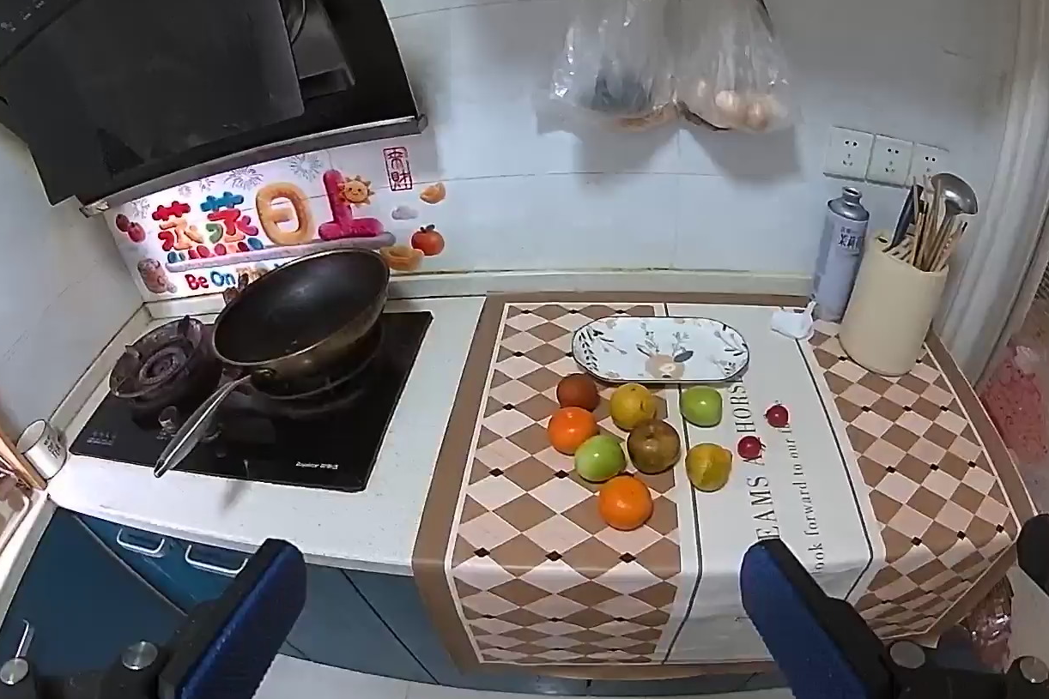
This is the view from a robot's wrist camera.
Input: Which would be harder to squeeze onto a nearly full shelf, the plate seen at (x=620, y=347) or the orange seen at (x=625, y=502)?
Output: the plate
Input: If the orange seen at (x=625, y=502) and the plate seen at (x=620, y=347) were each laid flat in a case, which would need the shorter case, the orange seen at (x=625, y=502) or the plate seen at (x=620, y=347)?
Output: the orange
